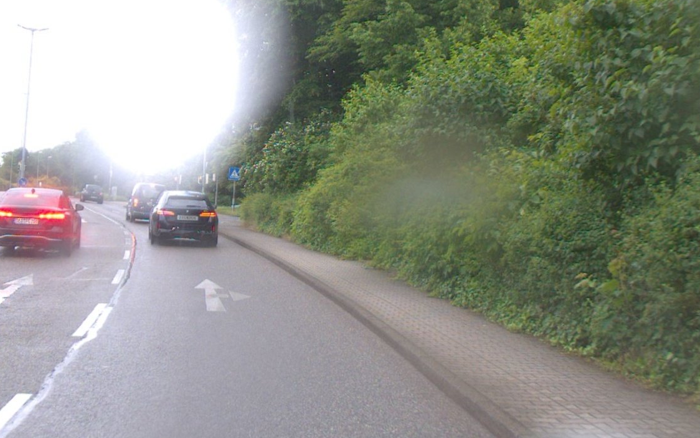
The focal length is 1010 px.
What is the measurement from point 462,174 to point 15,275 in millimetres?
7786

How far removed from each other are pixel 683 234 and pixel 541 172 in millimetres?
5258

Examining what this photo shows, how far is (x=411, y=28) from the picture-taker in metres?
32.8

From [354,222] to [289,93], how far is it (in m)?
22.0

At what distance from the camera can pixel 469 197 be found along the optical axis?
43.2ft

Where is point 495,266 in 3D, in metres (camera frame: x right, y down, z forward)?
(1.90, 0.59, 13.32)

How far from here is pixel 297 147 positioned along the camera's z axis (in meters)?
38.6

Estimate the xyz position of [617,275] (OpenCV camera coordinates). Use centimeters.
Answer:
(246, 49, 940)

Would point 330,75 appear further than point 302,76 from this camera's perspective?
No

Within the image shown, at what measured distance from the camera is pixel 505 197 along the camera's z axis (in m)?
12.8

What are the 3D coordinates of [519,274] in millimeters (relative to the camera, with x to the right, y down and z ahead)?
(2061, 641, 12360)

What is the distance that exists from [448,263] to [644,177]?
5.76 meters

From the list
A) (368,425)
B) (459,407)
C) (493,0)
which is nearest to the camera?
(368,425)

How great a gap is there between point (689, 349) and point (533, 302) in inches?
142

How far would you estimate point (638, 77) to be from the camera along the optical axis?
9.76 m

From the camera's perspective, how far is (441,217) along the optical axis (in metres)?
14.7

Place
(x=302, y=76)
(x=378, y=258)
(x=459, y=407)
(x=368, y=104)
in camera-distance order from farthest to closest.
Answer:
(x=302, y=76)
(x=368, y=104)
(x=378, y=258)
(x=459, y=407)

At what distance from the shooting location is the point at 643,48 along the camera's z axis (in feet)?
32.0

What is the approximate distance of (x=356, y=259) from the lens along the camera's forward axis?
22.5 meters

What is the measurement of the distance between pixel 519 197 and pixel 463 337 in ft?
9.55

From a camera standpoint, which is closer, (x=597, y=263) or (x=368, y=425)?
(x=368, y=425)

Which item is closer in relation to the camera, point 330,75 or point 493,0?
point 493,0

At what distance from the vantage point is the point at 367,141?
93.8 feet
